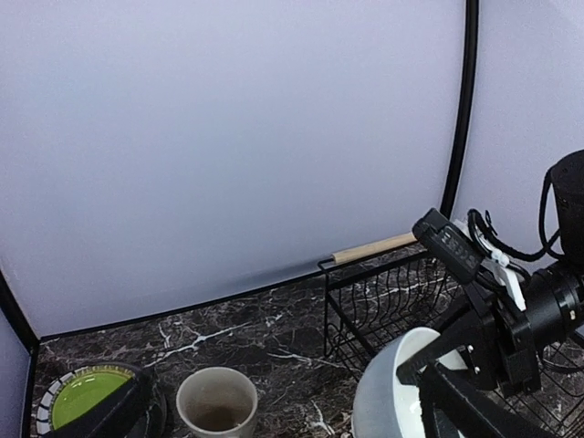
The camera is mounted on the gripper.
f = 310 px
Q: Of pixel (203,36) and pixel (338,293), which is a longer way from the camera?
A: pixel (338,293)
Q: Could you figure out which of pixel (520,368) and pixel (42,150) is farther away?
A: pixel (42,150)
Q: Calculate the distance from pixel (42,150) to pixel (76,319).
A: 14.3 inches
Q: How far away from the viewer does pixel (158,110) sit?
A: 18.5 inches
